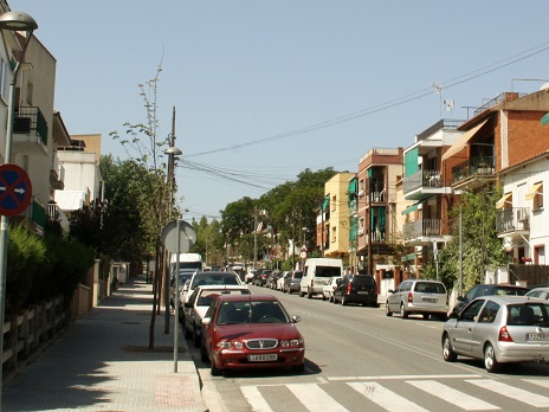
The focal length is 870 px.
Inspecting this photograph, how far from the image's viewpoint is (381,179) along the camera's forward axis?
230ft

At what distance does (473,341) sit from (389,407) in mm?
5387

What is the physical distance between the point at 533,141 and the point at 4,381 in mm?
34101

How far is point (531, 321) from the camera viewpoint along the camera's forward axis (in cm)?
1604

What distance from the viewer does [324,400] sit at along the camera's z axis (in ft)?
42.5

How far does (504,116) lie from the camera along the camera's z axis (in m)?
43.4

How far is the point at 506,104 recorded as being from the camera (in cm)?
4344

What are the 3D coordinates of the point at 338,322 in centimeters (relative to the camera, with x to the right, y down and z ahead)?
(229, 413, 3092)

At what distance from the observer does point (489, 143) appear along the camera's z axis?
45.7m

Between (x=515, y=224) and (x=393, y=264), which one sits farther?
(x=393, y=264)

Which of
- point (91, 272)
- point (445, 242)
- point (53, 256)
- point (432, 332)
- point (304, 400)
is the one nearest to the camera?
point (304, 400)

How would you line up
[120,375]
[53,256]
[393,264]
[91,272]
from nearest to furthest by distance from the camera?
[120,375] < [53,256] < [91,272] < [393,264]

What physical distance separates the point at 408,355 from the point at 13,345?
8.69 meters

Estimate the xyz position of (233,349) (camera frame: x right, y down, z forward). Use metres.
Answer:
(-0.73, 2.59, 15.91)

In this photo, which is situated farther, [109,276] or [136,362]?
[109,276]

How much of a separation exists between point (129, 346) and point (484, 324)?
853 cm

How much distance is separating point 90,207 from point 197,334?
22254mm

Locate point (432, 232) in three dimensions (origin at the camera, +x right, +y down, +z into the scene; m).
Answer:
(9.28, 1.57, 50.84)

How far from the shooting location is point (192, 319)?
927 inches

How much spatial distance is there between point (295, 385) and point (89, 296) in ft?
71.5

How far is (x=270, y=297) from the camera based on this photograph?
18.1 metres

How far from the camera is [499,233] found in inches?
1630

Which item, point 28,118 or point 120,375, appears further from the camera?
point 28,118
